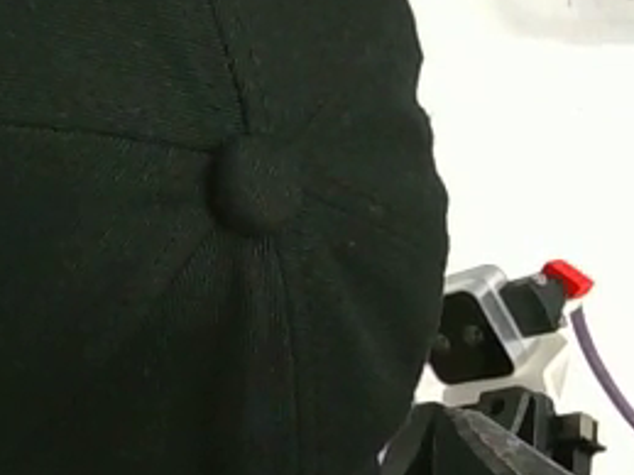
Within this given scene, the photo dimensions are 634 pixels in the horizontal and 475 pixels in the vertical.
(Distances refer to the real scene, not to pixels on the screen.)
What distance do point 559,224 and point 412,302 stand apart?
40.8 cm

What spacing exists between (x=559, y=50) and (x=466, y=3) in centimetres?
8.1

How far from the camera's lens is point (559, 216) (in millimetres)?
595

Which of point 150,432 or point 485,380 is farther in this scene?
point 485,380

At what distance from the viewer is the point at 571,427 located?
350mm

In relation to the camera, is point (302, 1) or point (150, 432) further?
point (302, 1)

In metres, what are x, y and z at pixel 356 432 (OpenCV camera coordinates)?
(0.008, 0.040, 0.194)

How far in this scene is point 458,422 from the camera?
137 millimetres

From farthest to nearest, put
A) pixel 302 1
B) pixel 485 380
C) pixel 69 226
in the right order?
pixel 485 380, pixel 302 1, pixel 69 226

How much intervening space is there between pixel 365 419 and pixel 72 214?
7.3 centimetres

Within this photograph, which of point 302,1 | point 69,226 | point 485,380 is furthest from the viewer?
point 485,380

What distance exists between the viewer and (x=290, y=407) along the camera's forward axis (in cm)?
17.9

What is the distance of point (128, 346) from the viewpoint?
169mm

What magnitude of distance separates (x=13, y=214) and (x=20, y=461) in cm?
4.5

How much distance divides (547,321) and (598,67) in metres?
0.289

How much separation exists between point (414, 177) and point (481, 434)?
3.56 inches

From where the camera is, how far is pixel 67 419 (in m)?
0.166

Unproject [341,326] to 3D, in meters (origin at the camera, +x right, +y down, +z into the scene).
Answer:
(0.005, 0.017, 0.186)

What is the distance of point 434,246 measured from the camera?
0.217 metres

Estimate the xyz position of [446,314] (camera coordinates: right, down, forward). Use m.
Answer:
(0.052, 0.032, 0.392)

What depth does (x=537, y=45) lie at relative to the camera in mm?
587

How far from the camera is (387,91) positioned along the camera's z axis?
20.8cm
